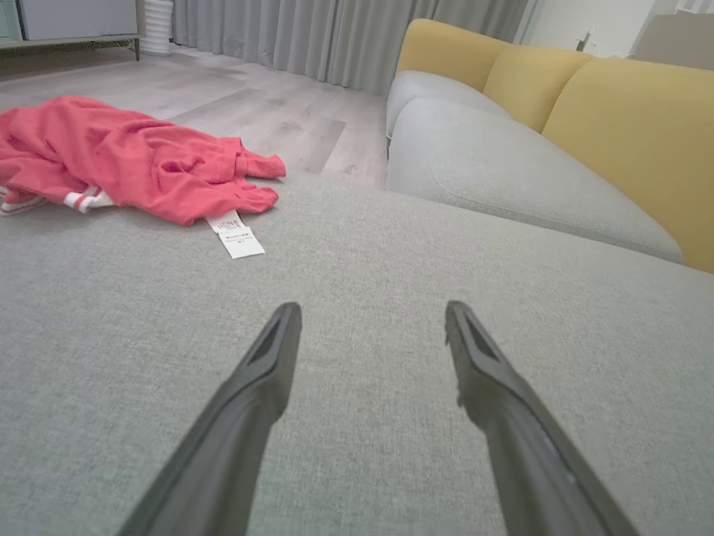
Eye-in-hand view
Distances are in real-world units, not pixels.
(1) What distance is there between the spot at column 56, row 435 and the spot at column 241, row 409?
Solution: roughly 14.8 cm
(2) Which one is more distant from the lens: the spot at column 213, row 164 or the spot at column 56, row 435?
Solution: the spot at column 213, row 164
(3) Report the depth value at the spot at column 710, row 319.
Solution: roughly 33.8 cm
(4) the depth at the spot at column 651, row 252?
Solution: roughly 66.2 cm
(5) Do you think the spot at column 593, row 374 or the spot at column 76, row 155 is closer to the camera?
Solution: the spot at column 593, row 374
